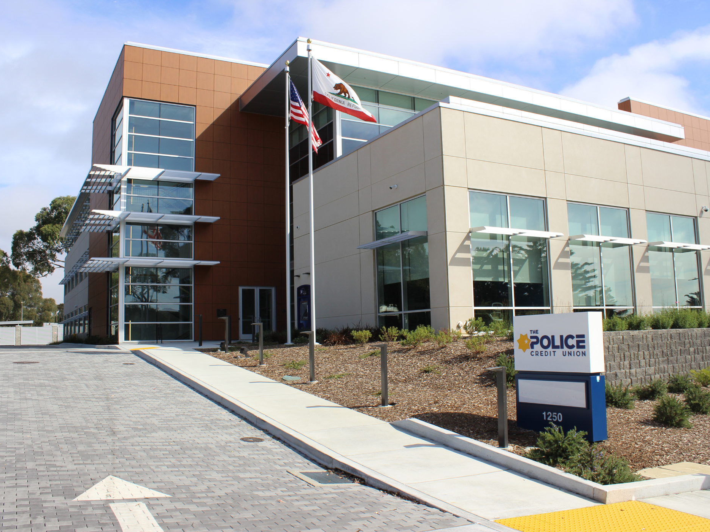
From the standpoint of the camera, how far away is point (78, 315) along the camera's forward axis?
47166 mm

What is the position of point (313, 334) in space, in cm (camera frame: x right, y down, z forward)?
(-94, 156, 1320)

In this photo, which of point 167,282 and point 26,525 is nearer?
point 26,525

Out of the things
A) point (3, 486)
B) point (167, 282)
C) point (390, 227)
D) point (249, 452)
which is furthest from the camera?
point (167, 282)

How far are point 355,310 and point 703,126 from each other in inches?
1290

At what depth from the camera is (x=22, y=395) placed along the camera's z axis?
440 inches

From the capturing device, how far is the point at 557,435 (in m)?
7.37

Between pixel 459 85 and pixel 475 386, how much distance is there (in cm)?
2078

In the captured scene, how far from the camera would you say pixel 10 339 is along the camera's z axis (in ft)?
224

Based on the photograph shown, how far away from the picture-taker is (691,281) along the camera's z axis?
22060 millimetres

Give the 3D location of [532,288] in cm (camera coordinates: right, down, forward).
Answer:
(557, 70, 1850)

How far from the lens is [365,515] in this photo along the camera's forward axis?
567 centimetres

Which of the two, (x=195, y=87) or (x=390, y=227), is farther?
(x=195, y=87)

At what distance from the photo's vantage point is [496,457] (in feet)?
24.9

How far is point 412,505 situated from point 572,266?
14.9 metres

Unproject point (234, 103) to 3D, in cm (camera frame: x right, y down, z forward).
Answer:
(-651, -875, 3146)

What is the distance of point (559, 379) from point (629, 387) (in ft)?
14.3

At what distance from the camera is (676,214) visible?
22179 millimetres

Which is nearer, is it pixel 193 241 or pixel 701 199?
pixel 701 199

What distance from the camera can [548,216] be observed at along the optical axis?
62.3 feet

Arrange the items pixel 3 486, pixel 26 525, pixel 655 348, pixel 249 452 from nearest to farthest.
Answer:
pixel 26 525 < pixel 3 486 < pixel 249 452 < pixel 655 348

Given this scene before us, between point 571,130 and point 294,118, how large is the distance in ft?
31.0

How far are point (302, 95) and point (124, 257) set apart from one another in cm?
1199
